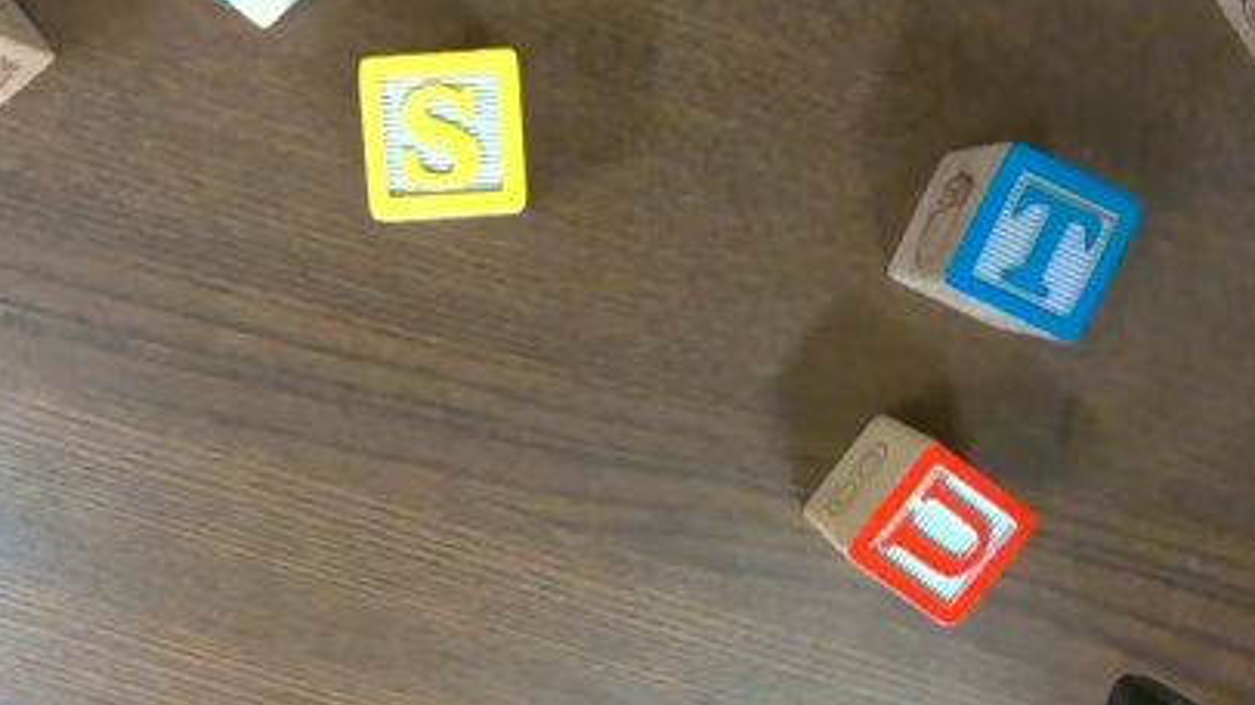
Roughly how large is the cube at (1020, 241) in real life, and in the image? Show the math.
Real size ≈ 4.0 cm
Edges: (925, 194), (1104, 284)
Size in pixels = √((1104 - 925)² + (284 - 194)²) = 200 px
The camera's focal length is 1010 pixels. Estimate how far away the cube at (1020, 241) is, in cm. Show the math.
Depth = focal length × real size / size in pixels = 1010 × 4.0 / 200 = 20.2 cm
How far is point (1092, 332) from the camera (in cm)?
23.0
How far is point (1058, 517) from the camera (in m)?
0.238
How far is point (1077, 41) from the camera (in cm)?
21.9
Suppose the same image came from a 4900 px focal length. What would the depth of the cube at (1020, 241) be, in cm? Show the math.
Depth = focal length × real size / size in pixels = 4900 × 4.0 / 200 = 98.0 cm
